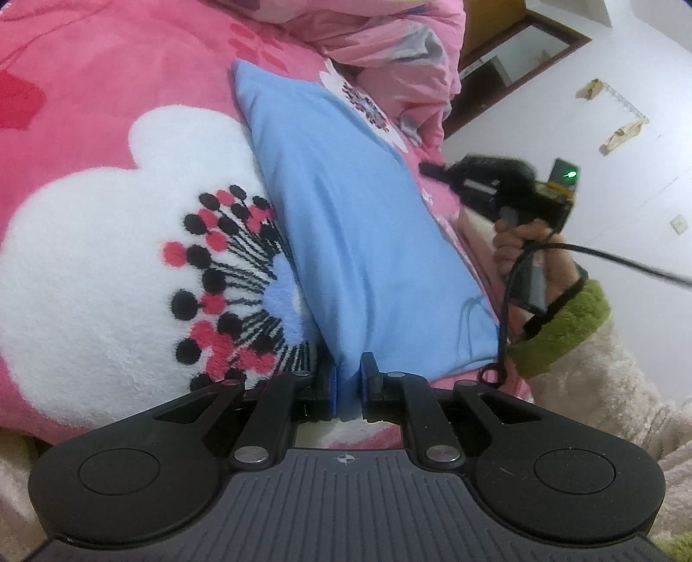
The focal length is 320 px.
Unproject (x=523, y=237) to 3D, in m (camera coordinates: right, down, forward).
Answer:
(0.188, -0.051, 0.311)

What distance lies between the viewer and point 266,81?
222 mm

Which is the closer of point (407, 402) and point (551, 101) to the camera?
point (407, 402)

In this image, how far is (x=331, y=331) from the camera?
13.5cm

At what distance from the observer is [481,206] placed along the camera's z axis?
1.199 feet

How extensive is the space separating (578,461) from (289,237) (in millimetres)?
145

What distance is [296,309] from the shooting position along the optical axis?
0.465 ft

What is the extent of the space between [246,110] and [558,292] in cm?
33.6

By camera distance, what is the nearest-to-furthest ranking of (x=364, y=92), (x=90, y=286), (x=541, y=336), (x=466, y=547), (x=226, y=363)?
(x=466, y=547)
(x=90, y=286)
(x=226, y=363)
(x=541, y=336)
(x=364, y=92)

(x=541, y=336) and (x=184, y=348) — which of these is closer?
(x=184, y=348)

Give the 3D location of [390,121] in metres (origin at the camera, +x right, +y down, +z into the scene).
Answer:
(0.092, -0.355, 0.639)

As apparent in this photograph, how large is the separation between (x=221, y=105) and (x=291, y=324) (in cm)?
15.7

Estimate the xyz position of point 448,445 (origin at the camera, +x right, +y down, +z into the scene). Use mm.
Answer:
(21, 34, 60)

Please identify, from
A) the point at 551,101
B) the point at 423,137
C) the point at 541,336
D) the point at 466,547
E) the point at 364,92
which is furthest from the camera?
the point at 551,101

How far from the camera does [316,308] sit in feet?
0.470

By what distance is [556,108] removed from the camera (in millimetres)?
1498

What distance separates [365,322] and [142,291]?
9.7 centimetres

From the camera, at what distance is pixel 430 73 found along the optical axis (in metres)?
0.566

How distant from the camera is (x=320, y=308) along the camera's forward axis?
0.466 feet

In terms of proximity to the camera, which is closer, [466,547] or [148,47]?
[466,547]

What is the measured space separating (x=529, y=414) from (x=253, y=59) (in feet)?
1.292

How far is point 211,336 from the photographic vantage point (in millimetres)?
107

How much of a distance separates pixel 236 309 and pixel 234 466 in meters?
0.073
